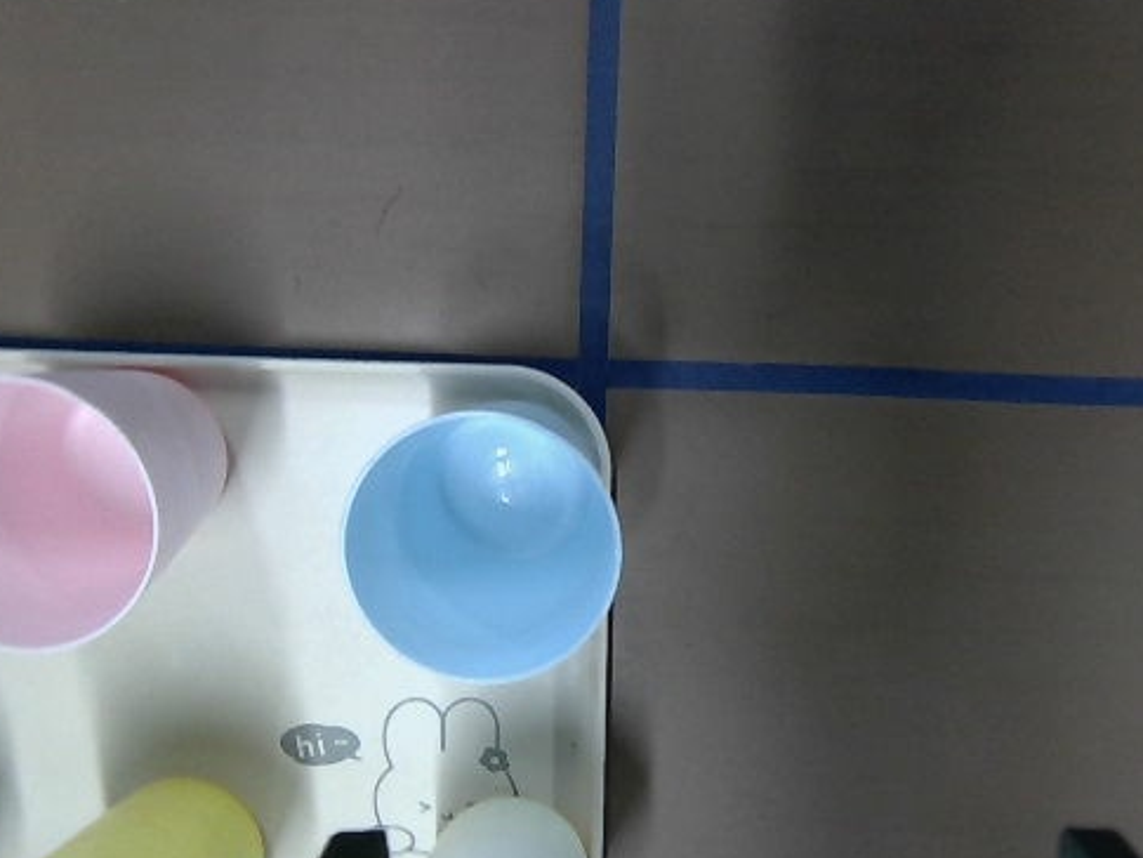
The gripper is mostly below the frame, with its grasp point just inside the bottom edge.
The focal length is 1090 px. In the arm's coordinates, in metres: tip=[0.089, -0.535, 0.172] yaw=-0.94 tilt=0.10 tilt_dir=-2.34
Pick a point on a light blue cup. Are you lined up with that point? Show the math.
Light blue cup: pixel (484, 538)
Going straight down, the gripper lands at: (678, 518)
Error right in the picture ~ -0.063 m
Error up in the picture ~ -0.007 m
Picture right, in the arm's axes = (cos(yaw), sin(yaw)) = (cos(-0.94), sin(-0.94)) = (0.590, -0.808)
Picture up, in the arm's axes = (-sin(yaw), cos(yaw)) = (0.808, 0.590)
Move = error right * picture right + error up * picture up = -0.063 * (0.590, -0.808) + (-0.007) * (0.808, 0.590) = (-0.043, 0.047) m
Goal = tip + move = (0.089, -0.535) + (-0.043, 0.047) = (0.046, -0.488) m
Distance to move = sqrt((-0.043)**2 + 0.047**2) = 0.064 m
Lined up (within 0.02 m)? 0.064 >= 0.02, so no
